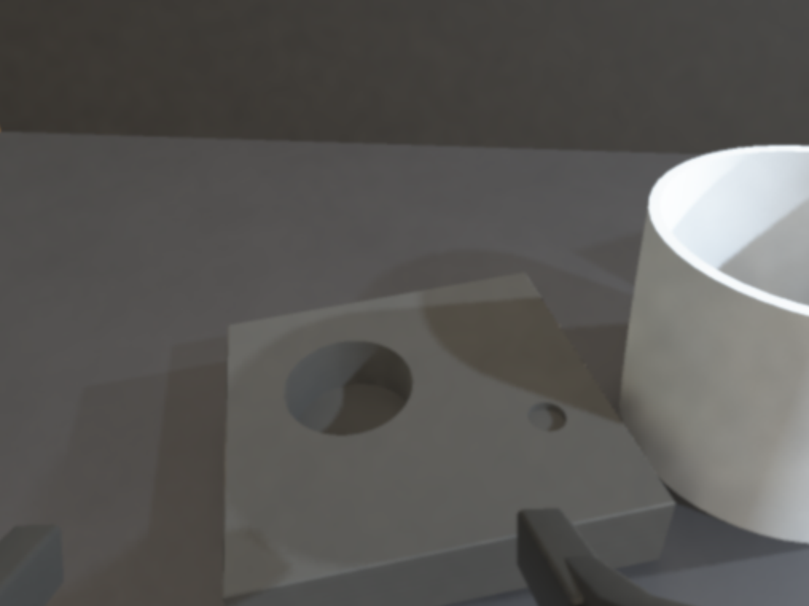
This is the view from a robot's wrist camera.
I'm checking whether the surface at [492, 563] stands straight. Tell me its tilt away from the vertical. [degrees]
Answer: 0
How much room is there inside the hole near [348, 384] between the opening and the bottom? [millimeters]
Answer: 22
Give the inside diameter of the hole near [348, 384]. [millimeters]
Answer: 44
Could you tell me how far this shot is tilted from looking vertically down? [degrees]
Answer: 52
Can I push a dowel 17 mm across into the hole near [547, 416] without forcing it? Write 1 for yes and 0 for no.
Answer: 0
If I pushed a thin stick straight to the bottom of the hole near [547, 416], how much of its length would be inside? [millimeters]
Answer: 3
